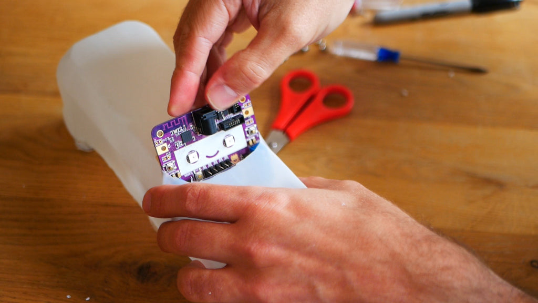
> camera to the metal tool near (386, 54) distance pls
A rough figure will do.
56 centimeters
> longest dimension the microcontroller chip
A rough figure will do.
6 centimeters
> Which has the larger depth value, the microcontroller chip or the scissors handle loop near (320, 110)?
the scissors handle loop
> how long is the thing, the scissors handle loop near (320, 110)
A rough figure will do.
6 centimeters
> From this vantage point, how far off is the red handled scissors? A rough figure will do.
53 centimeters
